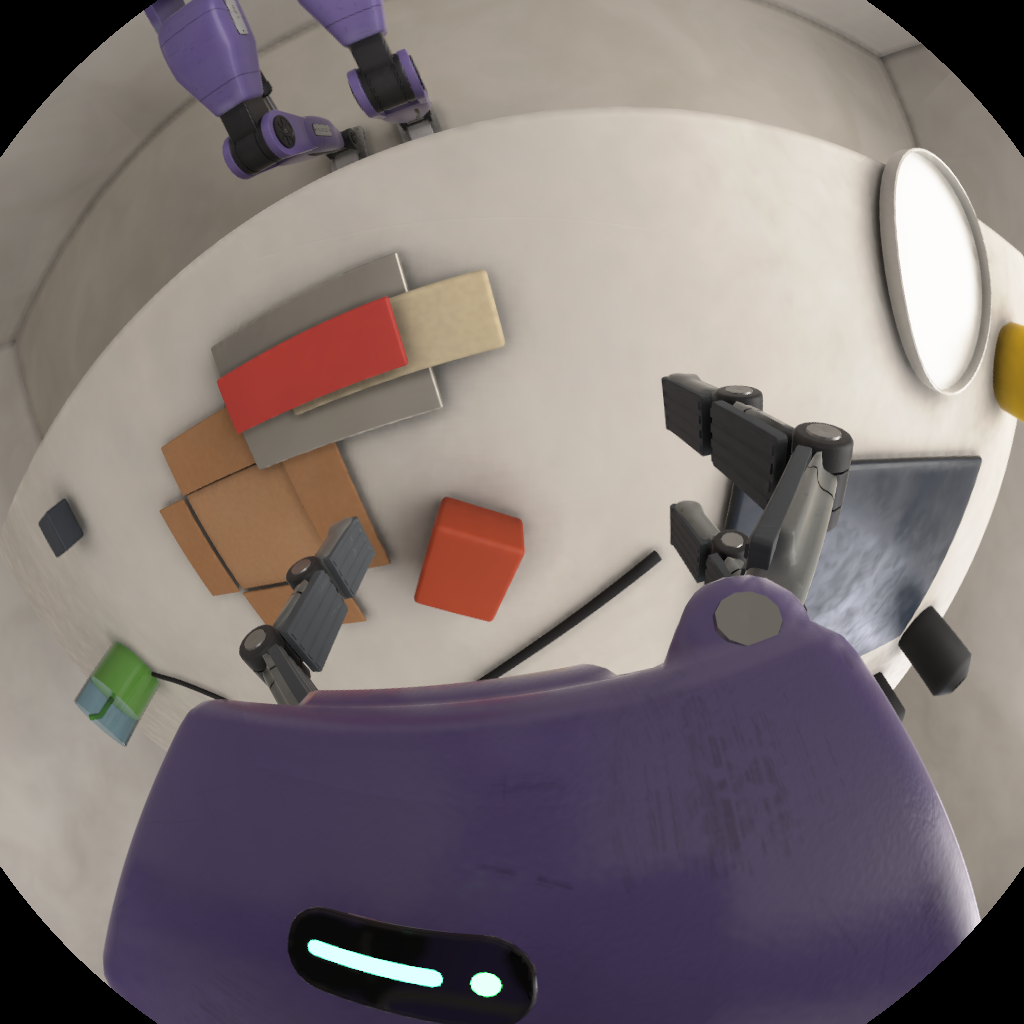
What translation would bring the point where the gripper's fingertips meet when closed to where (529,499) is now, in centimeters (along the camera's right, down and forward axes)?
(1.2, -0.5, 11.4)

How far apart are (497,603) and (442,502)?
0.08m

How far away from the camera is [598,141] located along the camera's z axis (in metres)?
0.14

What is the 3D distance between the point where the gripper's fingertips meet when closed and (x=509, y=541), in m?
0.09

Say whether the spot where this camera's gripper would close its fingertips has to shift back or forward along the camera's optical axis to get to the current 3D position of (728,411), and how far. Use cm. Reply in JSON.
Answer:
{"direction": "back", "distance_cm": 6.4}

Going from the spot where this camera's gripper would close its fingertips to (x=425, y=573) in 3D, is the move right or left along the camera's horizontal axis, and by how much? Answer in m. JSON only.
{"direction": "left", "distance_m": 0.057}

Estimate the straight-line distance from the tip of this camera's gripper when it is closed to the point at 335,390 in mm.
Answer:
126

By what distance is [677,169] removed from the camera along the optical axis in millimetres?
146

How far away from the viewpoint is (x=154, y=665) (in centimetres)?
41.4

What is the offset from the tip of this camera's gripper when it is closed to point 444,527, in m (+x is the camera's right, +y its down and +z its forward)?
(-0.041, 0.013, 0.077)

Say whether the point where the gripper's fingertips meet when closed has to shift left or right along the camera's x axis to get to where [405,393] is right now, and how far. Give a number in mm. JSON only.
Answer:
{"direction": "left", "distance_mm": 63}

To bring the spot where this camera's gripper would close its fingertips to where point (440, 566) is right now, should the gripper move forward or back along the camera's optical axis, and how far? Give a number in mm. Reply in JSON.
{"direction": "forward", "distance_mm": 90}

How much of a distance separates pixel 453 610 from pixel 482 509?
7.4 cm

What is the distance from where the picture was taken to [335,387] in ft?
0.61

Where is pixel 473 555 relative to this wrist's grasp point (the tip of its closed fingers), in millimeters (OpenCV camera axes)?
(-24, 31, 86)

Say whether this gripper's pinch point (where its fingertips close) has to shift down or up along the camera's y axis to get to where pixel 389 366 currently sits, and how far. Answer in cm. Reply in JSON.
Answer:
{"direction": "up", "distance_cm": 7.4}

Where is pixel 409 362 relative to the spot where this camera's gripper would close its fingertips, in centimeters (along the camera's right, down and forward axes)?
(-5.7, -8.0, 4.6)

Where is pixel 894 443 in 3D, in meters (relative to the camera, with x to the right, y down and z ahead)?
(0.386, -0.069, 0.233)

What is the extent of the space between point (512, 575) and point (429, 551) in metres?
0.06

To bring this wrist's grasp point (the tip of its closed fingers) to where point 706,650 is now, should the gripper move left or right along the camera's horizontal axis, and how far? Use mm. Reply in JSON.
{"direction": "right", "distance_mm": 19}
